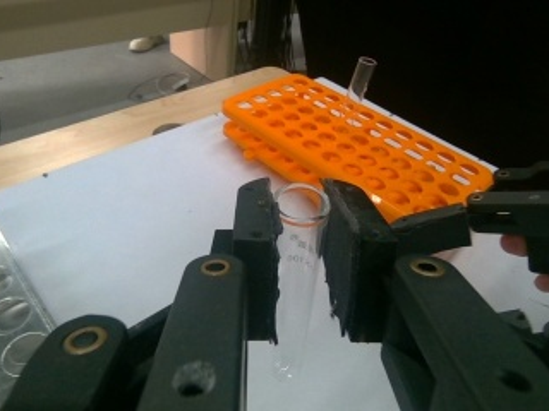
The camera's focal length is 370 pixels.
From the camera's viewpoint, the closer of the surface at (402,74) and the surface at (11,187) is the surface at (11,187).
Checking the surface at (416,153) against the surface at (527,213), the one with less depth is the surface at (527,213).
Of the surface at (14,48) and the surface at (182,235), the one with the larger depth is the surface at (14,48).
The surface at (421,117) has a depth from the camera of 112.8 cm.
